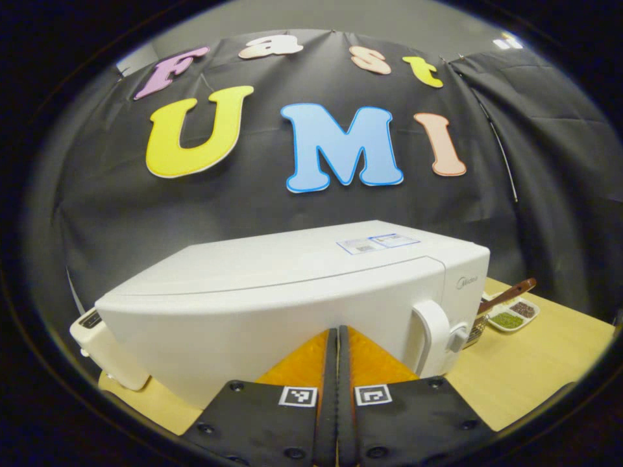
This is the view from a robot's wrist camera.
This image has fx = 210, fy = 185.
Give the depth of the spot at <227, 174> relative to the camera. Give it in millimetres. The depth is 501 millimetres.
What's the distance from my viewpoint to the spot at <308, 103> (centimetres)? Looks like 52.7 centimetres.
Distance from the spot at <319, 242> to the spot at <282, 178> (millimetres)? Roughly 328 millimetres.
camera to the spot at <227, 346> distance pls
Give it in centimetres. 13.1 centimetres, roughly.
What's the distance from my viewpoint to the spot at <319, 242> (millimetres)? Maybe 283 millimetres.
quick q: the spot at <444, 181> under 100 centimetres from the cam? Yes
